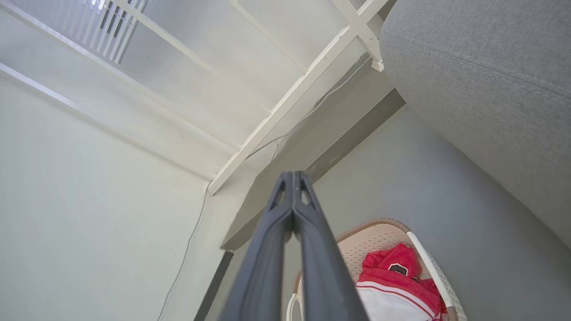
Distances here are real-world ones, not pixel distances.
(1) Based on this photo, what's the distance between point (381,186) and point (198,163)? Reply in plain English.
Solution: The distance of point (381,186) from point (198,163) is about 70.0 cm.
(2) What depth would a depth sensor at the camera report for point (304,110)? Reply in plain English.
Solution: Relative to the camera, point (304,110) sits at a depth of 97.7 cm.
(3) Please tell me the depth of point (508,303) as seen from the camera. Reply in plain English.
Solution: From the lens, point (508,303) is about 29.6 cm away.
